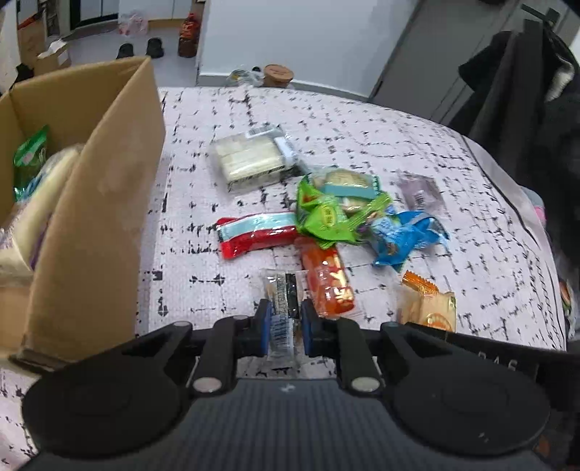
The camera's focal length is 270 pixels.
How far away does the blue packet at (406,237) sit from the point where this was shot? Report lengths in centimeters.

19.2

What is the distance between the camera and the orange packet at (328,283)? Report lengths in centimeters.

17.1

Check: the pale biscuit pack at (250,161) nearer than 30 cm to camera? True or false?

true

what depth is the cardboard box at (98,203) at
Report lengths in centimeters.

9.8

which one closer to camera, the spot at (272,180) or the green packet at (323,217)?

green packet at (323,217)

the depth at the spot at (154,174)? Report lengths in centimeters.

17.9

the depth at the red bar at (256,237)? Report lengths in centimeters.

18.5

